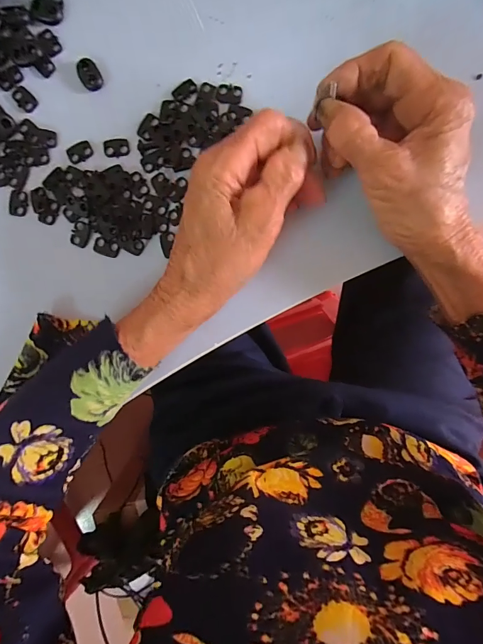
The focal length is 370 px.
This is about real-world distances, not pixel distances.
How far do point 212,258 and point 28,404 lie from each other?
0.474 feet

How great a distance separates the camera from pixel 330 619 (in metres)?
0.187

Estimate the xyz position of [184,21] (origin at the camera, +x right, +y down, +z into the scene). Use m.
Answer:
(-0.040, -0.213, 0.261)

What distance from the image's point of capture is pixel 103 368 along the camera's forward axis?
216 millimetres

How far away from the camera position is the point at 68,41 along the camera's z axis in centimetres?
26.1

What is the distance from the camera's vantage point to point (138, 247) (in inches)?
10.50

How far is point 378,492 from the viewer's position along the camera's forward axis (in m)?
0.292

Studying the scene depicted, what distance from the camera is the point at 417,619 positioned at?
0.186 meters

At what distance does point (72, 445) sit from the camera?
229 mm

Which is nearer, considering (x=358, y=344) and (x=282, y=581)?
(x=282, y=581)

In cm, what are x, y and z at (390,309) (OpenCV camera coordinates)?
(18.2, -1.6, 45.2)

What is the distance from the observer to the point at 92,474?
1118 mm

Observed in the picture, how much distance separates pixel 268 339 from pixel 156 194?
0.259 m

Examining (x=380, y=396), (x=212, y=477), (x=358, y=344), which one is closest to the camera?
(x=212, y=477)

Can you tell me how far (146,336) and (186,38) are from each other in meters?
0.215

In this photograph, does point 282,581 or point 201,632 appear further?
point 282,581

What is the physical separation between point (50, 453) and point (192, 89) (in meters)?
0.258

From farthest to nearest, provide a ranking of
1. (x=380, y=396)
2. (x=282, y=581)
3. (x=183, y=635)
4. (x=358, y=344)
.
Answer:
1. (x=358, y=344)
2. (x=380, y=396)
3. (x=282, y=581)
4. (x=183, y=635)

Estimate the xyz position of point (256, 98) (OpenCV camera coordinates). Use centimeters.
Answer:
(1.1, -16.0, 26.4)

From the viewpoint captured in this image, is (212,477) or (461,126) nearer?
(461,126)

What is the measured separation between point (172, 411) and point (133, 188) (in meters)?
0.247

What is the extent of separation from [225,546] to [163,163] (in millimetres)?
262

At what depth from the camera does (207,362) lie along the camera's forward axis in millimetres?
414
